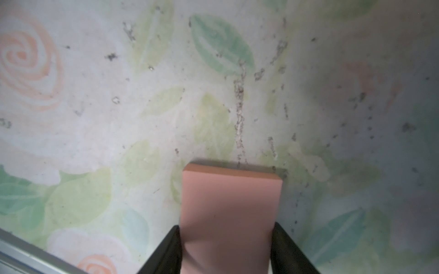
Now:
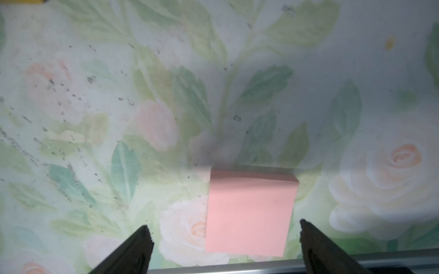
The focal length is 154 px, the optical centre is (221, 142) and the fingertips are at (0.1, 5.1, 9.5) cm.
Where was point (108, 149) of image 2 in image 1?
[340, 208]
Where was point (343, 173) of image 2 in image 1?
out of view
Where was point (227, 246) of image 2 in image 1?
out of view
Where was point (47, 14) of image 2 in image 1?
out of view
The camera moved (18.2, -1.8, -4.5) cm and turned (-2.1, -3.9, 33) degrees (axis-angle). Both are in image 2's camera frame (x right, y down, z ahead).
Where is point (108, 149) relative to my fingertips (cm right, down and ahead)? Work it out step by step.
Same point in image 1: (340, 208)
Lens distortion: small
Corrected for the turn = (340, 208) rotated by (2.1, 3.9, -33) degrees = (373, 123)
Parallax in x = 373 - 108 = 265 px
Pixels from centre = 373 - 221 = 152 px
Depth = (focal length * move right - pixels from centre * move ahead) / parallax = (154 * 18.2 - 152 * (-4.5)) / 265 = (2802.8 - (-684)) / 265 = 3486.8 / 265 = 13.2 cm
Right of the camera = (x - centre x) * depth / focal length = (108 - 221) * 13.2 / 154 = -9.7 cm
Down from the camera = (y - centre y) * depth / focal length = (149 - 142) * 13.2 / 154 = 0.6 cm
Offset = (right, down, depth) - fingertips = (-9.7, 0.6, 13.2) - (0.1, 5.1, 9.5) = (-9.8, -4.5, 3.7) cm
Is that point where the fingertips would close? no
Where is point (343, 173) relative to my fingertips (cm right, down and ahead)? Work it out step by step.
Same point in image 1: out of view, so can't triangulate
Estimated depth ≈ 14.4 cm
Right of the camera ≈ 11.4 cm
Down from the camera ≈ 2.7 cm
Offset = (right, down, depth) - fingertips = (11.4, 2.7, 14.4) - (0.1, 5.1, 9.5) = (11.3, -2.4, 4.9) cm
Is that point where the fingertips would close? no
